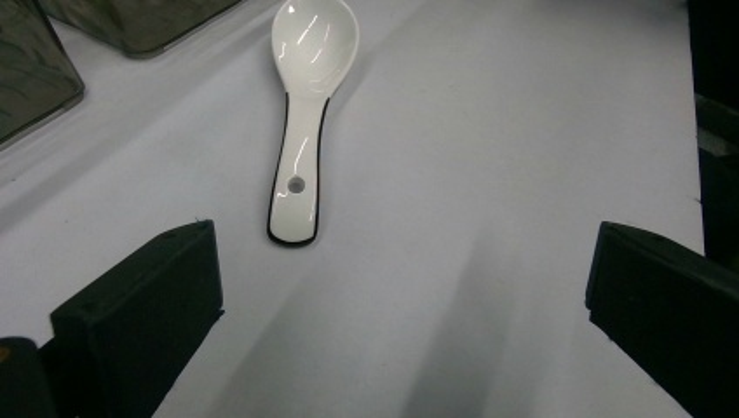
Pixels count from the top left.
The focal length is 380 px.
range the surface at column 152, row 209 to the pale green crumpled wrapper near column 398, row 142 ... Pale green crumpled wrapper not found
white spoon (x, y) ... column 305, row 112
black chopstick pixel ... Not in this picture
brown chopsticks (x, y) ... No brown chopsticks in view
